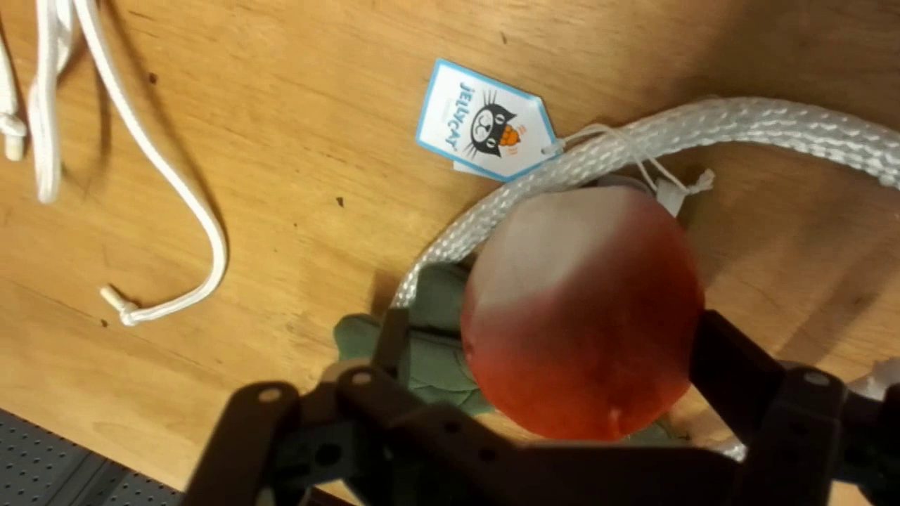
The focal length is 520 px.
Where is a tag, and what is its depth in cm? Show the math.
Location: (486, 127)
Edge pixels: (424, 103), (554, 155)
Size in the image = √((554 - 424)² + (155 - 103)²) = 140 px
Actual size ≈ 5.1 cm
Depth = focal length × actual size / size in the image = 520 × 5.1 / 140 = 18.9 cm
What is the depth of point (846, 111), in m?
0.155
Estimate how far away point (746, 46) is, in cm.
15.4
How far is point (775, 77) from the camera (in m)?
0.156
